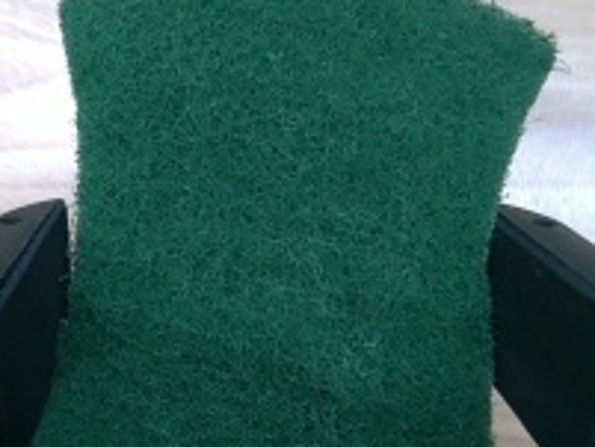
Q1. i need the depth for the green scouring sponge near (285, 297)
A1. Along the camera's viewing axis, the green scouring sponge near (285, 297) is 0.089 meters out.

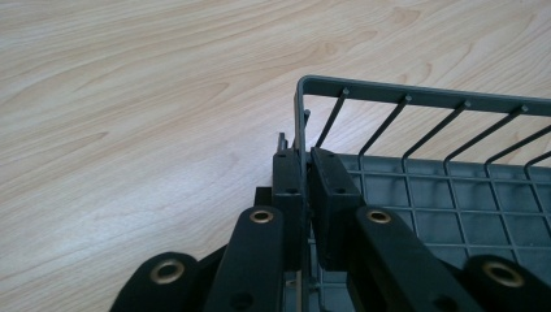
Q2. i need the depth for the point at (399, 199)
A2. Along the camera's viewing axis, the point at (399, 199) is 0.182 meters out.

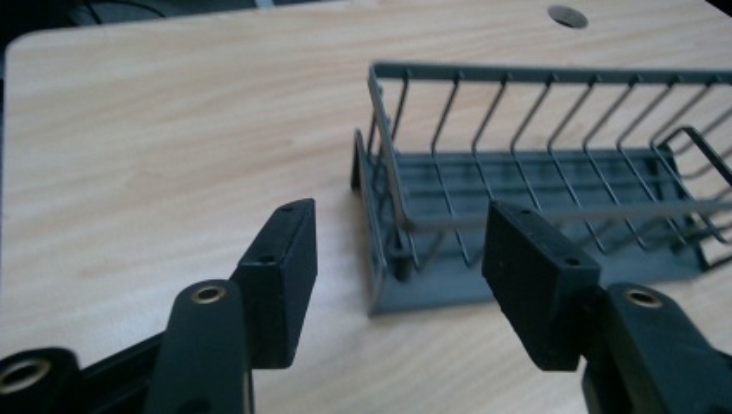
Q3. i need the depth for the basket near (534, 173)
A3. Along the camera's viewing axis, the basket near (534, 173) is 0.258 meters out.

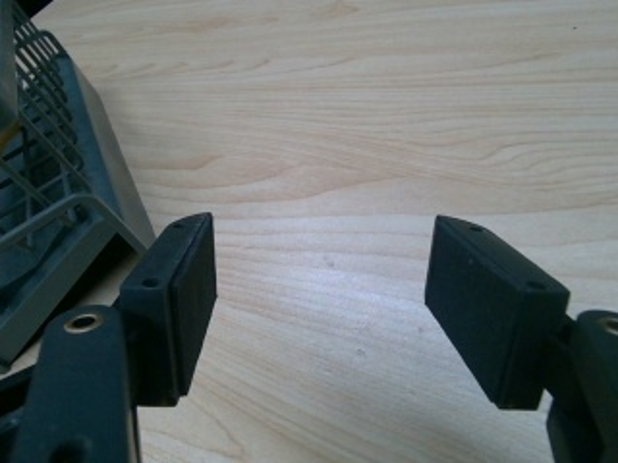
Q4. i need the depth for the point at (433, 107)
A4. Along the camera's viewing axis, the point at (433, 107) is 0.222 meters out.

